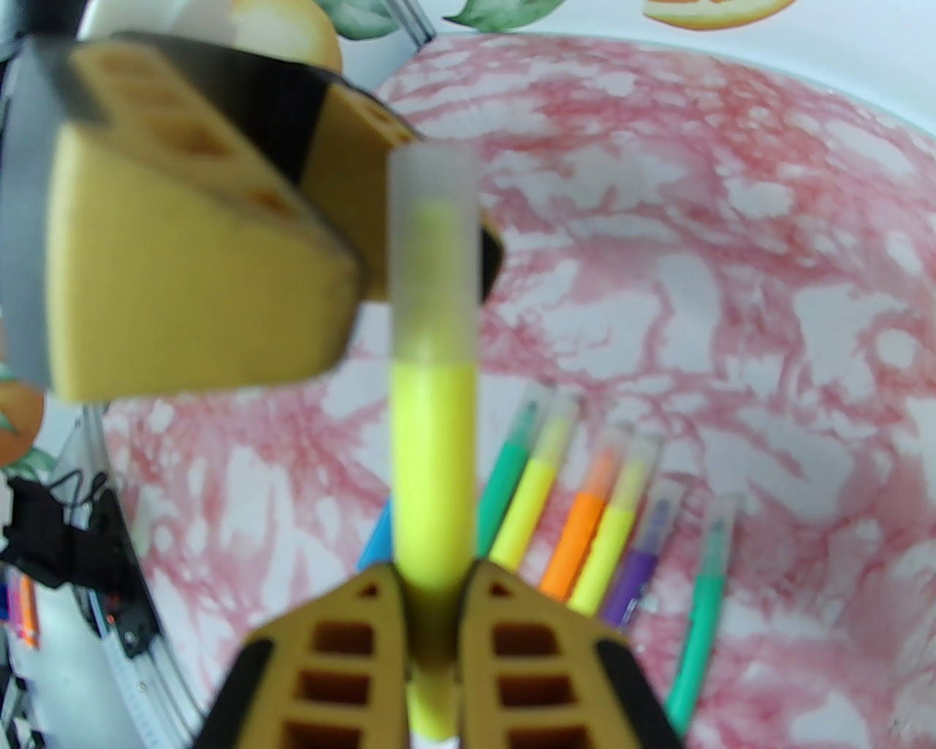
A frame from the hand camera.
- Would a robot that believes the yellow pen seen at (531,495) is further left than the green pen seen at (722,510) in this view be mistaken?
(1) yes (2) no
- 2
- To fix the centring error on the green pen seen at (722,510), should the camera be rotated left or right?
(1) right (2) left
- 1
- Suppose the lens is sharp at the distance of the translucent cylindrical cap seen at (433,235). Is the yellow pen seen at (531,495) blurry from being behind the focus or in front of the focus?
(1) behind the focus (2) in front of the focus
- 1
- After applying np.flipud to the image, which would appear higher, the translucent cylindrical cap seen at (433,235) or the purple pen seen at (664,497)?
(1) the translucent cylindrical cap (2) the purple pen
- 2
- If every pixel's y were replaced by height minus y, which side would the purple pen seen at (664,497) land on, left or right?
(1) left (2) right
- 2
- Using a heat-style depth colormap where near is light and far is dark, would the green pen seen at (722,510) or the translucent cylindrical cap seen at (433,235) be the lighter patch? Choose the green pen seen at (722,510) or the translucent cylindrical cap seen at (433,235).
(1) the green pen (2) the translucent cylindrical cap
- 2
